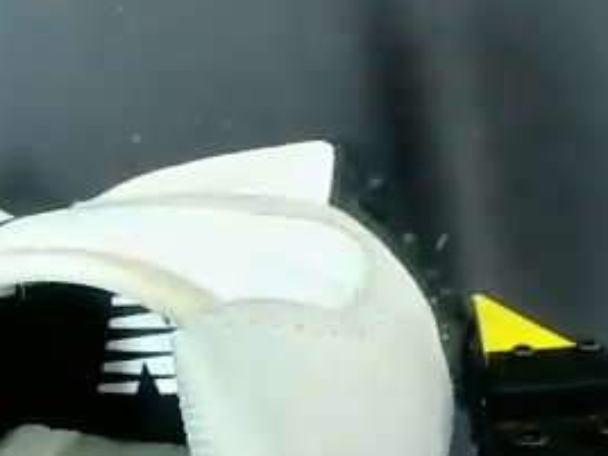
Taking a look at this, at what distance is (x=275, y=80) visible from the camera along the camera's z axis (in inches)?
6.51

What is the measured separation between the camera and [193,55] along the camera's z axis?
0.561ft

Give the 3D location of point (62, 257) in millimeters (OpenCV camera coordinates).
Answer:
(-51, 9, 92)

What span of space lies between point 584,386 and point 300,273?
57 mm

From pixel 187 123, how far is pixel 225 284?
10.8cm

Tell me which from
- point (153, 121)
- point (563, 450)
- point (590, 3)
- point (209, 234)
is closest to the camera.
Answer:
point (563, 450)

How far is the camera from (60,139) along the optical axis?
0.627 ft

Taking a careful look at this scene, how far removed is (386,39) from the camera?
0.507ft

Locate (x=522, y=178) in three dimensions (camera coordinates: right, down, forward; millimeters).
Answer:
(75, -16, 153)

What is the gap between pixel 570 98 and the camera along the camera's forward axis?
0.473 feet

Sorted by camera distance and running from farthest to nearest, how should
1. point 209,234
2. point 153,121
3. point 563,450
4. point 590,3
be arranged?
point 153,121
point 590,3
point 209,234
point 563,450

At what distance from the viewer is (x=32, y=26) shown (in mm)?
188

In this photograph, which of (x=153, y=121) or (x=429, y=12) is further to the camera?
(x=153, y=121)

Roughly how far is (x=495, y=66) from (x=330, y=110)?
0.060m

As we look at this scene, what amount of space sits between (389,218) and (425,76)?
5.1 centimetres

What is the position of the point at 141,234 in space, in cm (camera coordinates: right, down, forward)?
(-3.2, 0.3, 9.1)

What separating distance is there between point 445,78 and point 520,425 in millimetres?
117

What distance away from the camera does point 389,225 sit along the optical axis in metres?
0.165

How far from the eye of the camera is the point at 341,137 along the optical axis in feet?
0.537

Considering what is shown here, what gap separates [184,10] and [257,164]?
0.081 m

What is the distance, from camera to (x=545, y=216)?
0.504 feet

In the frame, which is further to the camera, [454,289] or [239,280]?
[454,289]

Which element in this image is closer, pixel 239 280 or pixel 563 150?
pixel 239 280
